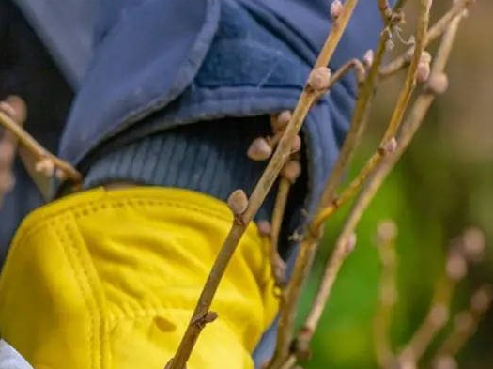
Give me the range from the camera to the gray knit cuff at column 186, row 158. No need to be exact. Approx. 30 inches.
